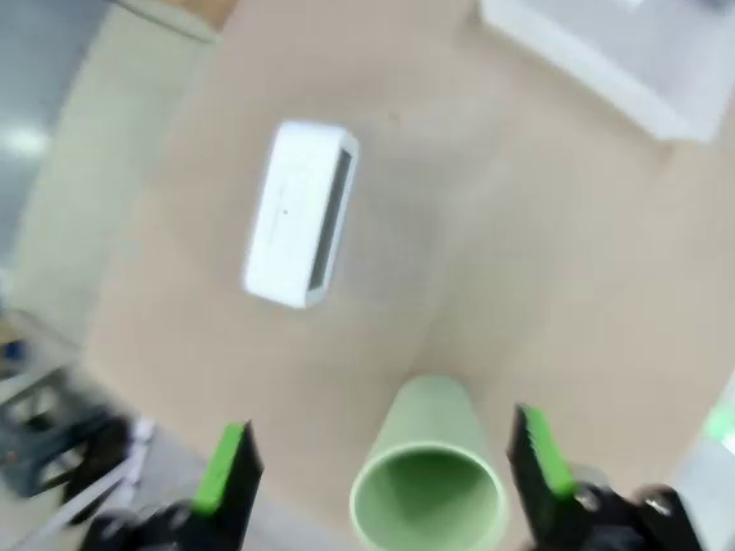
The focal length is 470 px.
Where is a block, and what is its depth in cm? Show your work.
Pixel: (302, 215)
Endpoints: (280, 302), (321, 124)
Apparent span = √((321 - 280)² + (302 - 124)²) = 183 px
Actual span ≈ 13.2 cm
Distance = focal length · actual span / apparent span = 470 · 13.2 / 183 = 33.9 cm
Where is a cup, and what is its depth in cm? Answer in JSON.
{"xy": [431, 495], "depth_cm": 31.3}
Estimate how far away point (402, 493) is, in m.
0.308
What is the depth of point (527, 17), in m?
0.281
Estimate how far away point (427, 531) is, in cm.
27.2
